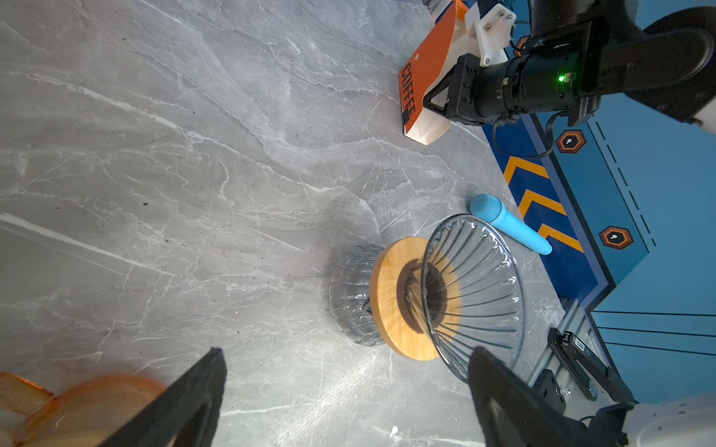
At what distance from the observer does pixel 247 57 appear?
32.0 centimetres

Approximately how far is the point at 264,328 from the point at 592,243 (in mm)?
654

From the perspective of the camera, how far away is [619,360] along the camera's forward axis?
0.555 metres

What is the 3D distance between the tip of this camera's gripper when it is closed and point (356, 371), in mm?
230

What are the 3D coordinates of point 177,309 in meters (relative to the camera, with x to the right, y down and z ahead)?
(-0.155, 0.077, 0.227)

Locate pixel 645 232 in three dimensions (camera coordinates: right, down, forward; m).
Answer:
(0.543, 0.024, 0.459)

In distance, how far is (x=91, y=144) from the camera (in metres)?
0.225

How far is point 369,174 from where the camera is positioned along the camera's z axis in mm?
369

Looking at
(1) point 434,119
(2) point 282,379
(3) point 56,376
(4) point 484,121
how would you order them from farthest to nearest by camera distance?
(1) point 434,119 > (4) point 484,121 > (2) point 282,379 > (3) point 56,376

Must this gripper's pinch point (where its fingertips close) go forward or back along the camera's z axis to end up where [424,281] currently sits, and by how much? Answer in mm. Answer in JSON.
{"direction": "forward", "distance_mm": 64}

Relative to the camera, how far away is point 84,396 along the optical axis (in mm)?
183

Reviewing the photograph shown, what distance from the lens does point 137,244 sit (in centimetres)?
22.4

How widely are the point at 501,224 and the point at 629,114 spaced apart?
27.5cm

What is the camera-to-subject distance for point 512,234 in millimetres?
477

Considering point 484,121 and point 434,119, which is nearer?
point 484,121

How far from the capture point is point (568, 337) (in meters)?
0.469

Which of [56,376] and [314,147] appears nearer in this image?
[56,376]

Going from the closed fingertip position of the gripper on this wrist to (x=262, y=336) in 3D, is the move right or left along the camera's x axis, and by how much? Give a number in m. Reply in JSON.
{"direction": "left", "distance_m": 0.087}

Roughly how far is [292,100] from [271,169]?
0.102 meters

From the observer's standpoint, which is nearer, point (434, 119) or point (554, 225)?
point (434, 119)

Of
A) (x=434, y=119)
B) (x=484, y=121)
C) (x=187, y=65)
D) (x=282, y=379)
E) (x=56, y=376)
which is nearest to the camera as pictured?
(x=56, y=376)

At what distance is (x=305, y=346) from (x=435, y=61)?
39.2 centimetres

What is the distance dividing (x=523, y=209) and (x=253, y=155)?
0.620m

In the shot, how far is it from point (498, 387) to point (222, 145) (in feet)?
0.991

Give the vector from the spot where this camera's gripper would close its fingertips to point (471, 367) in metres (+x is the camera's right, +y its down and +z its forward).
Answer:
(0.048, 0.003, 0.002)

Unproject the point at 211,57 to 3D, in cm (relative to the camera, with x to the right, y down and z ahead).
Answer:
(-16.3, -17.8, 29.7)

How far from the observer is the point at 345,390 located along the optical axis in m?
0.281
